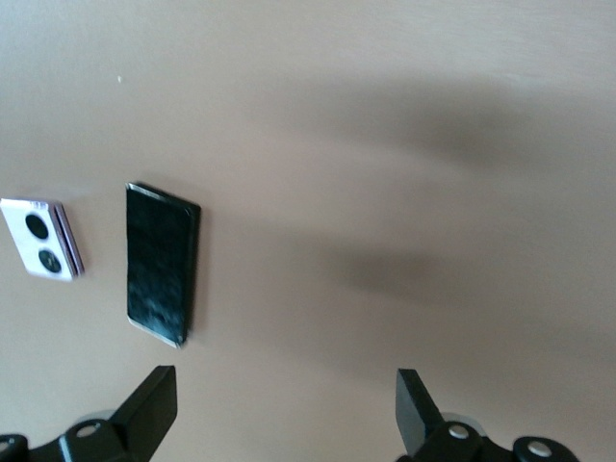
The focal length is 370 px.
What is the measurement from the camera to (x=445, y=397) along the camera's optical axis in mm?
300

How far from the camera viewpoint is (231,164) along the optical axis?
0.942 ft

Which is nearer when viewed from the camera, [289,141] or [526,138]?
[526,138]

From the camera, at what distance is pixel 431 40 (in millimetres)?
207

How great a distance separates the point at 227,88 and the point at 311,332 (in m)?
0.21

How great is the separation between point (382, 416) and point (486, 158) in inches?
9.45

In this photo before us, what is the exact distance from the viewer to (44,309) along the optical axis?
473 mm

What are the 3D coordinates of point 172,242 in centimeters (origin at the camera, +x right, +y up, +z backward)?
(-12.1, -0.6, -32.7)

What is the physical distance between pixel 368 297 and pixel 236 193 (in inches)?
5.19

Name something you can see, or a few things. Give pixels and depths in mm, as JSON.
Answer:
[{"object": "long black slab phone", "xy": [161, 266], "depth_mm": 344}, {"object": "lilac-white folded phone", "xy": [41, 240], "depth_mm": 388}]

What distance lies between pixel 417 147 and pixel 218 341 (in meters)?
0.27

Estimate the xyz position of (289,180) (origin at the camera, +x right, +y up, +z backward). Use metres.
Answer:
(-0.016, 0.040, -0.274)

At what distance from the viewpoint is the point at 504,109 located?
207 millimetres

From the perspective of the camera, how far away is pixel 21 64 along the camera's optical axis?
32.4cm

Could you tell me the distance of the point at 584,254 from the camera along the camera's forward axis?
222 mm

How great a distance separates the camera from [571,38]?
0.18m

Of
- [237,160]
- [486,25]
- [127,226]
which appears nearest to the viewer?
[486,25]

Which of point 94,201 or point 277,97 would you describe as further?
point 94,201
